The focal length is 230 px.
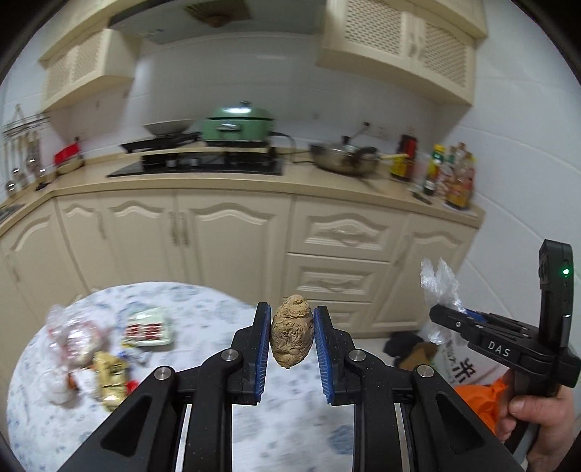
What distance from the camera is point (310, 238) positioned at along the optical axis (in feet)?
2.846

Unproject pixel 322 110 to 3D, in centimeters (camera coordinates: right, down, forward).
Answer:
(16.5, -66.2, 108.9)

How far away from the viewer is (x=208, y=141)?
2.605 ft

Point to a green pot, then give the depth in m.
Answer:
(237, 123), 0.734 m

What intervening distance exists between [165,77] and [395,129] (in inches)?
52.29

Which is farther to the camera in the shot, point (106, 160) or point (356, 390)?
point (106, 160)

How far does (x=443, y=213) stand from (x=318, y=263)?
558 millimetres

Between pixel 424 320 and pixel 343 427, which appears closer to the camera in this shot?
pixel 343 427

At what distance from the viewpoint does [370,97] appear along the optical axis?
3.390ft

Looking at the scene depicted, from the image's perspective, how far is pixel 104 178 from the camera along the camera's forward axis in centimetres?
72.3

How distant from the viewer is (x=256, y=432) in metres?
0.193

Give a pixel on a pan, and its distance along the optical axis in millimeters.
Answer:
(345, 156), 857 millimeters

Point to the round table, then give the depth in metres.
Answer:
[202,313], 0.341 metres

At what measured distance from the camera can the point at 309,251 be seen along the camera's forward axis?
2.942 ft

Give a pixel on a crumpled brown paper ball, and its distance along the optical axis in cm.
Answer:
[292, 331], 10.4 cm

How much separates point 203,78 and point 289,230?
3.180 ft

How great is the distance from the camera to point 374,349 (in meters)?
1.042

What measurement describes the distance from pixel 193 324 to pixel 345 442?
27.6 cm

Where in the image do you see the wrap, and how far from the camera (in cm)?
(437, 287), 19.3 cm

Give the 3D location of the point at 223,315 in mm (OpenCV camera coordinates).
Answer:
(-107, 126, 344)

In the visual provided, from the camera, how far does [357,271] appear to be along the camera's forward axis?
3.120 feet

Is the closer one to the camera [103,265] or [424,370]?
[424,370]
